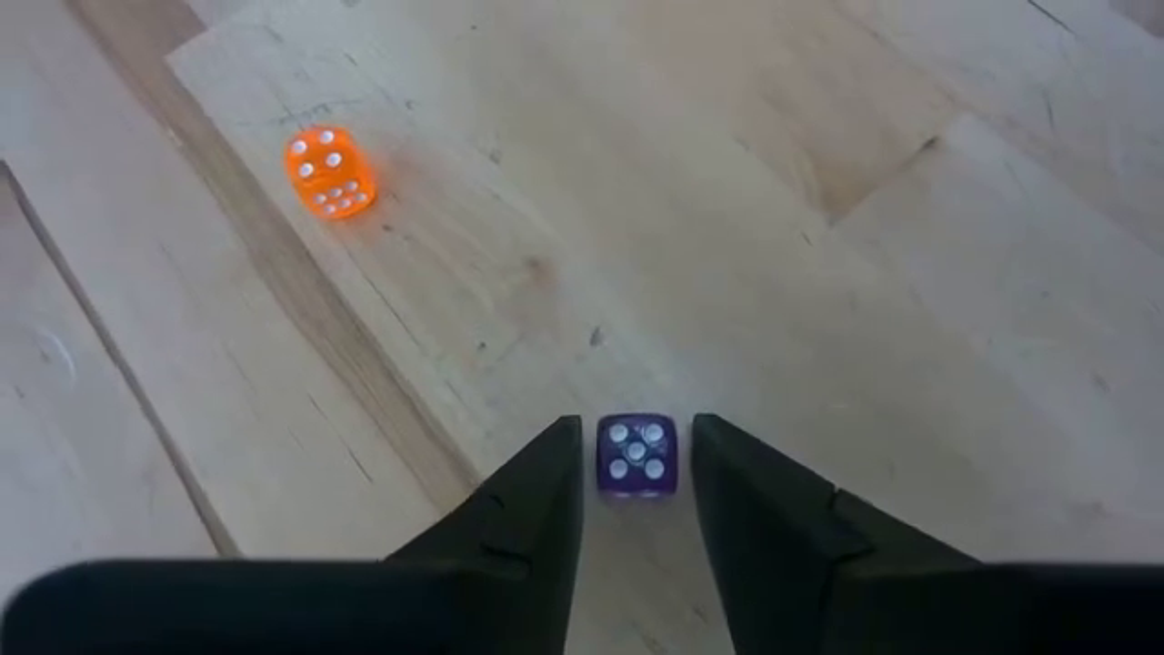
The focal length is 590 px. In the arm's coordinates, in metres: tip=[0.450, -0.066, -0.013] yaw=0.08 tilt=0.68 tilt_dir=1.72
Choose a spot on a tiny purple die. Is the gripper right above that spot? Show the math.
Tiny purple die: pixel (637, 453)
Spot straight below the gripper: (641, 435)
Offset right in the image: about -0.001 m
Offset up in the image: about -0.003 m
Image right, in the arm's axes = (cos(yaw), sin(yaw)) = (cos(0.08), sin(0.08)) = (0.997, 0.080)
Image up, in the arm's axes = (-sin(yaw), cos(yaw)) = (-0.080, 0.997)
Move = offset right * image right + offset up * image up = -0.001 * (0.997, 0.080) + (-0.003) * (-0.080, 0.997) = (-0.001, -0.003) m
New position = tip + move = (0.450, -0.066) + (-0.001, -0.003) = (0.449, -0.069) m
Length of the move = sqrt((-0.001)^2 + (-0.003)^2) = 0.003 m
Lined up (within 0.02 m)? 0.003 < 0.02, so yes
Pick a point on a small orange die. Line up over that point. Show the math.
Small orange die: pixel (330, 171)
Spot straight below the gripper: (641, 435)
Offset right in the image: about -0.062 m
Offset up in the image: about 0.054 m
Image right, in the arm's axes = (cos(yaw), sin(yaw)) = (cos(0.08), sin(0.08)) = (0.997, 0.080)
Image up, in the arm's axes = (-sin(yaw), cos(yaw)) = (-0.080, 0.997)
Move = offset right * image right + offset up * image up = -0.062 * (0.997, 0.080) + 0.054 * (-0.080, 0.997) = (-0.066, 0.049) m
New position = tip + move = (0.450, -0.066) + (-0.066, 0.049) = (0.384, -0.017) m
Length of the move = sqrt((-0.066)^2 + 0.049^2) = 0.082 m
Lined up before moving (within 0.02 m)? 0.082 >= 0.02, so no
